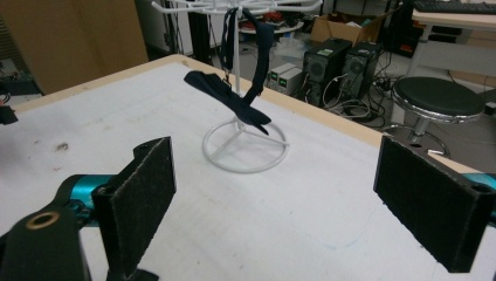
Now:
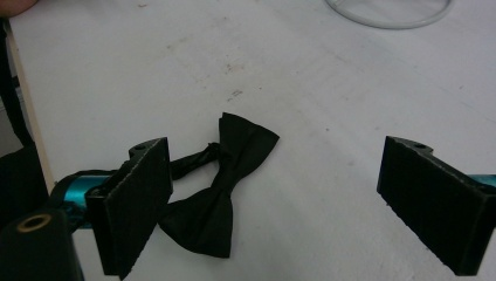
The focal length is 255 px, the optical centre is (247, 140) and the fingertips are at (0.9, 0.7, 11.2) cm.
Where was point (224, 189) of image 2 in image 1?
out of view
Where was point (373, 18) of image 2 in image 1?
[235, 166]
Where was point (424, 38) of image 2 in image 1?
[268, 178]
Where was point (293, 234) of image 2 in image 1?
out of view
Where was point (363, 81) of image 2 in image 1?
[226, 217]
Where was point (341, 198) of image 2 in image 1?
out of view
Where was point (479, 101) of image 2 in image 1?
[301, 221]
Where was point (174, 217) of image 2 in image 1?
out of view
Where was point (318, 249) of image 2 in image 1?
out of view
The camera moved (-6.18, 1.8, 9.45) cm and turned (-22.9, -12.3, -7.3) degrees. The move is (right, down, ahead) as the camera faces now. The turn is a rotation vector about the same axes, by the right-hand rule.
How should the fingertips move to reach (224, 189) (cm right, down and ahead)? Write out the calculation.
Match in image 1: out of view, so can't triangulate
Depth by eye ≈ 16.8 cm
Right of the camera = (x − centre x) × depth / focal length = (224 − 247) × 16.8 / 255 = -1.5 cm
Down from the camera = (y − centre y) × depth / focal length = (189 − 140) × 16.8 / 255 = 3.2 cm
Offset = (right, down, depth) − fingertips = (-1.5, 3.2, 16.8) − (0.9, 0.7, 11.2) = (-2.4, 2.5, 5.6) cm
Between the fingers? no
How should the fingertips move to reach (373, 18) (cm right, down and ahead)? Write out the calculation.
Match in image 1: (235, 166)
Lens distortion: small
With the camera's turn undone = (235, 166) rotated by (22.9, 12.3, 7.3) degrees = (295, 63)
Disparity in x = 295 − 373 = -78 px
Pixels from centre = 295 − 247 = 48 px
Depth = (focal length × move right − pixels from centre × move ahead) / disparity = (255 × (-6.18) − 48 × 9.45) / (-78) = (-1575.9 − 453.6) / (-78) = -2029.5 / (-78) = 26.0 cm
Right of the camera = (x − centre x) × depth / focal length = (373 − 247) × 26.0 / 255 = 12.8 cm
Down from the camera = (y − centre y) × depth / focal length = (18 − 140) × 26.0 / 255 = -12.4 cm
Offset = (right, down, depth) − fingertips = (12.8, -12.4, 26.0) − (0.9, 0.7, 11.2) = (11.9, -13.1, 14.8) cm
Between the fingers? no
